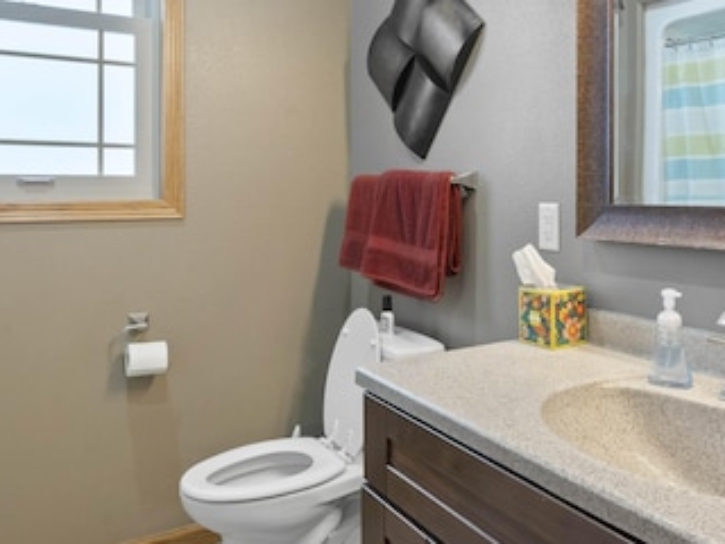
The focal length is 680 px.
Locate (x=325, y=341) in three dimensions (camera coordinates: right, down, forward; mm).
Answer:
(-122, 247, 2588)

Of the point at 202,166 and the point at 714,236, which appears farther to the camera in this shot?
the point at 202,166

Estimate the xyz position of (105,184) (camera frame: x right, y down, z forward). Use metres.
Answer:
(-0.79, -0.28, 2.25)

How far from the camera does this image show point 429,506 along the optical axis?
114 cm

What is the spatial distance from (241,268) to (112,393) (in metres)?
0.55

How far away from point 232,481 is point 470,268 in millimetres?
932

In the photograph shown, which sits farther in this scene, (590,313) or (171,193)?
(171,193)

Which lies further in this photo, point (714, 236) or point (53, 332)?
point (53, 332)

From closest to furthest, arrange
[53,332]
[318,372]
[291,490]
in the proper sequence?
1. [291,490]
2. [53,332]
3. [318,372]

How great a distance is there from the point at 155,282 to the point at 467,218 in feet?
3.44

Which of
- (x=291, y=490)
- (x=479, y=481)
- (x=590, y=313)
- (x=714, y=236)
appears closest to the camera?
(x=479, y=481)

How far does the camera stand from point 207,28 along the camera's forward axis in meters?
2.27

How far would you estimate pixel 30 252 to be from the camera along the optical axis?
7.06 ft

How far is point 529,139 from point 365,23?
1.00 meters

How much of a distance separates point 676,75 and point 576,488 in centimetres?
89

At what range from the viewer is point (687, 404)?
1.10 m

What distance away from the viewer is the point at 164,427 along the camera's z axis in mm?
2367

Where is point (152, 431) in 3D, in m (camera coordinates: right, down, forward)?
(-0.66, 0.50, 2.36)

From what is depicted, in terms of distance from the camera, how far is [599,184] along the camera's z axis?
1.45 meters

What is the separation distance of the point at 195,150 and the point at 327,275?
64 cm

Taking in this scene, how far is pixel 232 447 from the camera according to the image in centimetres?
248

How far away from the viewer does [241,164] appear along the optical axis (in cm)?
238

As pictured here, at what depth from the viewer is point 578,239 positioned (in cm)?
152
